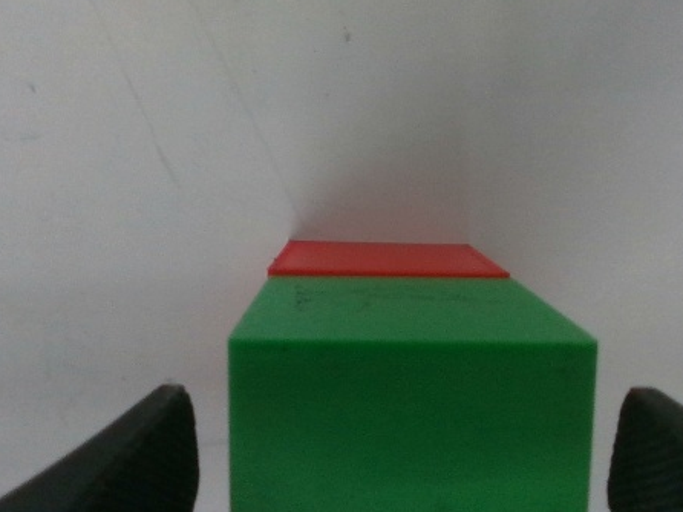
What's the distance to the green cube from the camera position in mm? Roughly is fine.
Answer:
About 95 millimeters
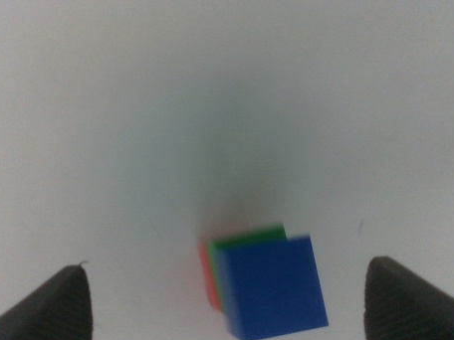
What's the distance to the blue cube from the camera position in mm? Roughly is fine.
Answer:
About 243 millimeters
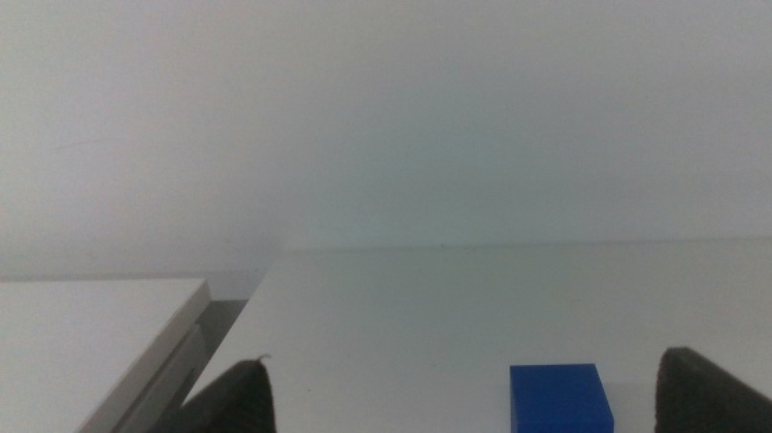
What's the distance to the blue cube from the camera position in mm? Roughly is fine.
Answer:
About 317 millimeters
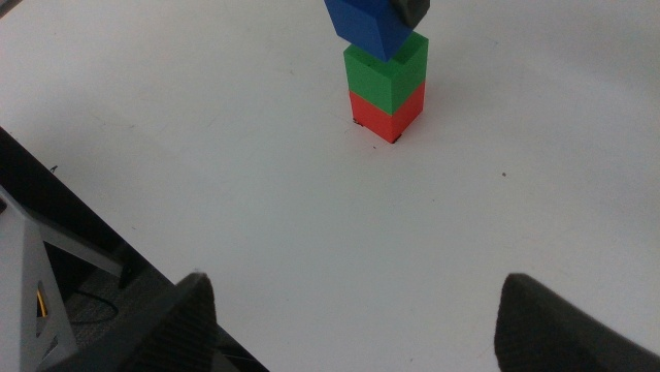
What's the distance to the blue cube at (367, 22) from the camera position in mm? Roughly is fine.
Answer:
About 318 millimeters
